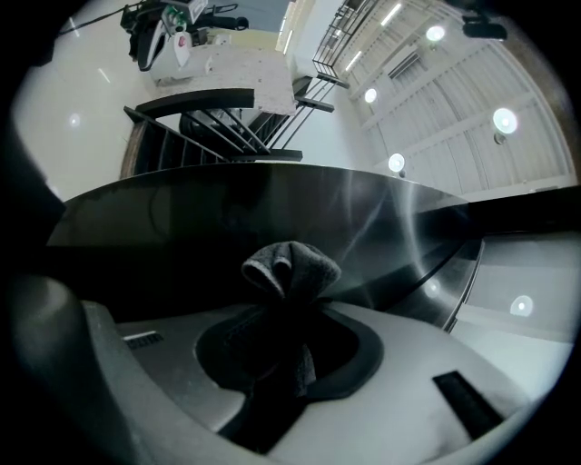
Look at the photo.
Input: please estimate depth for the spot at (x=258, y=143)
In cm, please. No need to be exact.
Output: 180cm
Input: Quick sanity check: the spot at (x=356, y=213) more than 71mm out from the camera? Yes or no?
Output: yes
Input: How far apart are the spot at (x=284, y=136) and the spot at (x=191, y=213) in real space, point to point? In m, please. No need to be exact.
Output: 3.11m
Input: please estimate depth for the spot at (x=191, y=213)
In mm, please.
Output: 115mm
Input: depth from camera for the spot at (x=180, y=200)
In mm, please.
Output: 113mm
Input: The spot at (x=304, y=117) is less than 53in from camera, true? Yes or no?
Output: no
